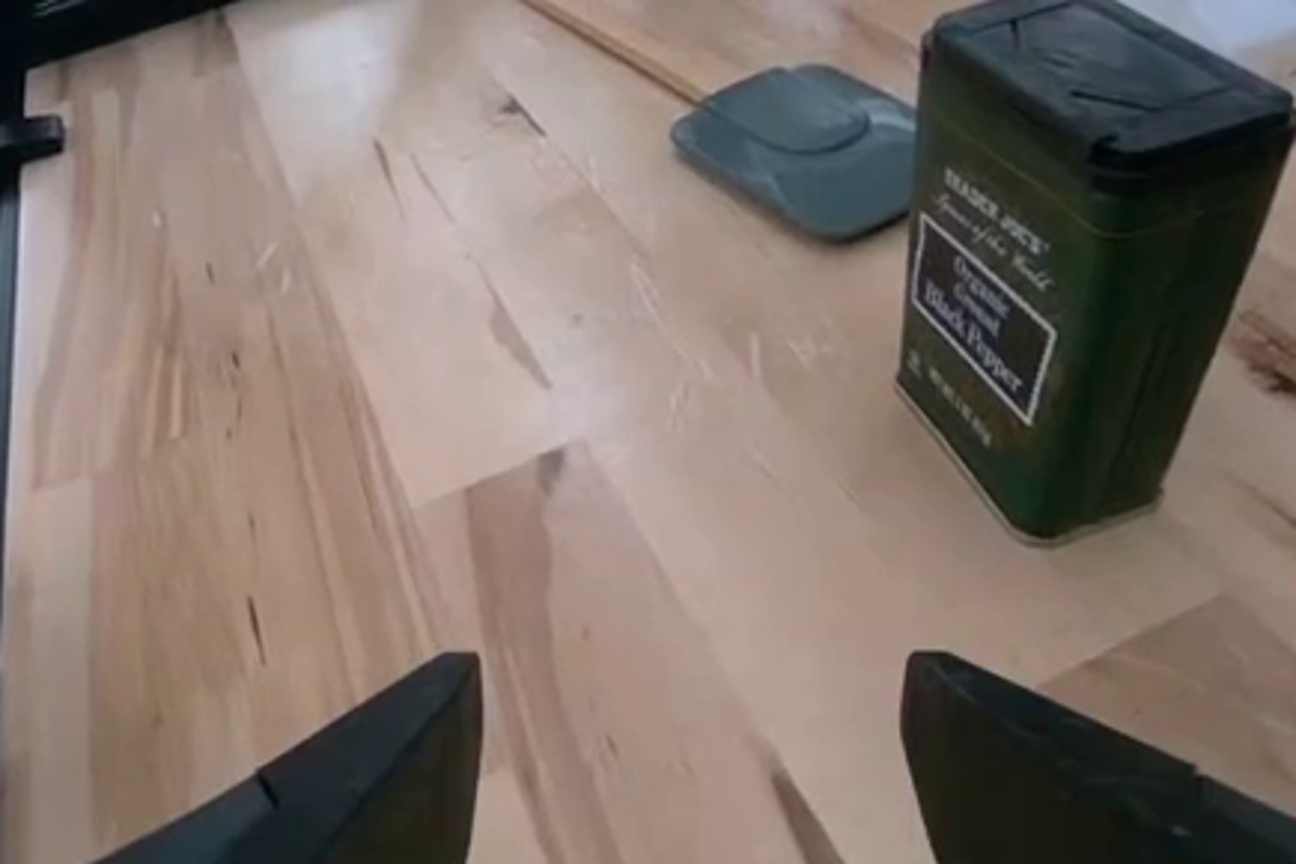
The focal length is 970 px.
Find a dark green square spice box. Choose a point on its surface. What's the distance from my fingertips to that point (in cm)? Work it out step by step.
Where the fingertips would meet: at (709, 698), depth ≈ 10.9 cm
Dark green square spice box: at (1106, 138), depth ≈ 13.3 cm
Ahead = object depth - fingertip depth = 13.3 - 10.9 = 2.4 cm
Right of the fingertips ≈ 5.8 cm
Down from the fingertips ≈ -7.3 cm
Distance = √(ahead² + right² + down²) = √(2.4² + 5.8² + (-7.3)²) = 9.6 cm
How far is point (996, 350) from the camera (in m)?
0.173
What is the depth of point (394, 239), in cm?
30.2
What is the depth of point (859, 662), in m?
0.179
